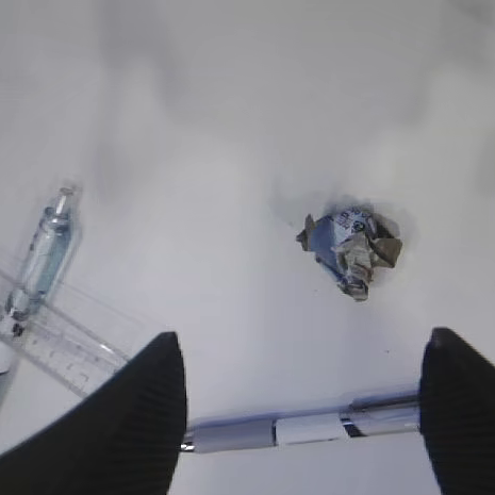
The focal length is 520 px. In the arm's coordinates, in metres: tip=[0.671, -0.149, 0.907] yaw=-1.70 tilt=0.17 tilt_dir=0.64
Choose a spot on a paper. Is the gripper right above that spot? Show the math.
Paper: pixel (350, 248)
Spot straight below the gripper: (324, 222)
Gap right in the image ≈ 0.011 m
Gap up in the image ≈ -0.008 m
Image right, in the arm's axes = (cos(yaw), sin(yaw)) = (cos(-1.70), sin(-1.70)) = (-0.129, -0.992)
Image up, in the arm's axes = (-sin(yaw), cos(yaw)) = (0.992, -0.129)
Move = gap right × image right + gap up × image up = 0.011 × (-0.129, -0.992) + (-0.008) × (0.992, -0.129) = (-0.009, -0.010) m
Target = tip + move = (0.671, -0.149) + (-0.009, -0.010) = (0.662, -0.159) m
Distance to move = √((-0.009)² + (-0.010)²) = 0.013 m
Lined up (within 0.02 m)? 0.013 < 0.02, so yes
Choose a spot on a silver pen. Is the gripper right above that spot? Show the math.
Silver pen: pixel (293, 431)
Spot straight below the gripper: (324, 222)
Gap right in the image ≈ -0.013 m
Gap up in the image ≈ -0.096 m
Image right, in the arm's axes = (cos(yaw), sin(yaw)) = (cos(-1.70), sin(-1.70)) = (-0.129, -0.992)
Image up, in the arm's axes = (-sin(yaw), cos(yaw)) = (0.992, -0.129)
Move = gap right × image right + gap up × image up = -0.013 × (-0.129, -0.992) + (-0.096) × (0.992, -0.129) = (-0.094, 0.025) m
Target = tip + move = (0.671, -0.149) + (-0.094, 0.025) = (0.577, -0.124) m
Distance to move = √((-0.094)² + 0.025²) = 0.097 m
Lined up (within 0.02 m)? 0.097 ≥ 0.02, so no
